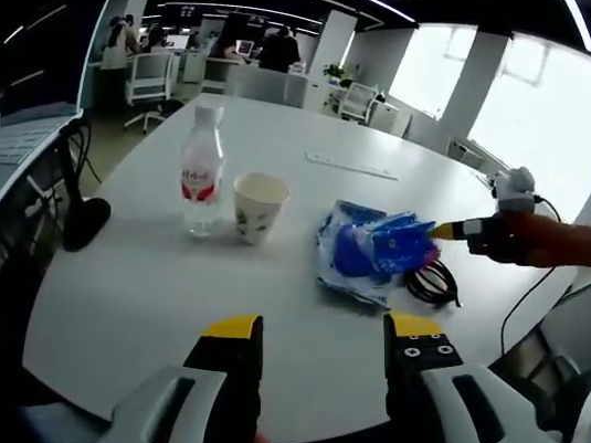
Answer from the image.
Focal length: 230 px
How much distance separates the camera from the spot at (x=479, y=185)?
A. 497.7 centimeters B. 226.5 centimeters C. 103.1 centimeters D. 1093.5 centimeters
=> C
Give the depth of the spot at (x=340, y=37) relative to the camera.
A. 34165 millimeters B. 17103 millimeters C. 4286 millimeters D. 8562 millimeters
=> C
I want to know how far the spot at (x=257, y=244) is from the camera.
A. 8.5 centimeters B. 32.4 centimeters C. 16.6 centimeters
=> B
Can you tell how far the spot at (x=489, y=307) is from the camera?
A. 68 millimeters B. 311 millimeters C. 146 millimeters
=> B
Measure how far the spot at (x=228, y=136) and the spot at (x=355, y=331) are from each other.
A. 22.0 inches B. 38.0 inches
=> A
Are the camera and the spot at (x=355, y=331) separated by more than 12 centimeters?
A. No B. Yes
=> B
